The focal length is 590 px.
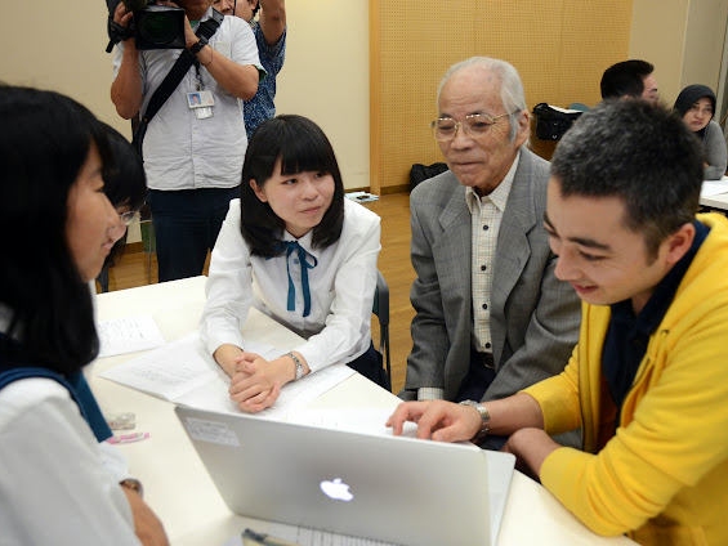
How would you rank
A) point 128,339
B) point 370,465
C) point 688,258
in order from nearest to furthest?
point 370,465
point 688,258
point 128,339

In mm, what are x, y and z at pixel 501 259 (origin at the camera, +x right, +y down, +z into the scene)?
(379, -37, 1639)

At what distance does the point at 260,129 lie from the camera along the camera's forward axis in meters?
1.68

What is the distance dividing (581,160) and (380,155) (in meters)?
5.71

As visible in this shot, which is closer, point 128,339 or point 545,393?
point 545,393

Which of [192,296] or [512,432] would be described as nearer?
[512,432]

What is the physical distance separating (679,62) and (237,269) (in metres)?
7.07

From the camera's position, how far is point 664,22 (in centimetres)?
722

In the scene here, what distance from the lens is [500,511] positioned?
0.95 metres

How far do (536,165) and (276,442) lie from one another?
120 centimetres

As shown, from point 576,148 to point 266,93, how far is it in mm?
2095

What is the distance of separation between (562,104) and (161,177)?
21.4 feet

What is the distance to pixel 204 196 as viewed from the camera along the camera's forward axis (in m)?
2.34

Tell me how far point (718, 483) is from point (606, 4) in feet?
26.1

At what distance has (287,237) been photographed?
5.74ft

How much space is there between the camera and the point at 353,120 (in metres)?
6.35

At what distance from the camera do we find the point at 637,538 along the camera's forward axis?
3.36 ft

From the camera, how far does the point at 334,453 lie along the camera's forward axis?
80cm

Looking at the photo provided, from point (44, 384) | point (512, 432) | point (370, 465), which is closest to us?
point (44, 384)

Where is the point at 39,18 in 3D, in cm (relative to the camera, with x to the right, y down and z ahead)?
(-218, -171, 396)

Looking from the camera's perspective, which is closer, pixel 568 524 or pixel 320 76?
pixel 568 524

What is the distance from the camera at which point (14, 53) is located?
3.95 meters

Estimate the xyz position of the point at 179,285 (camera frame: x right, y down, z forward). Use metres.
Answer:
(-0.64, 0.04, 2.05)
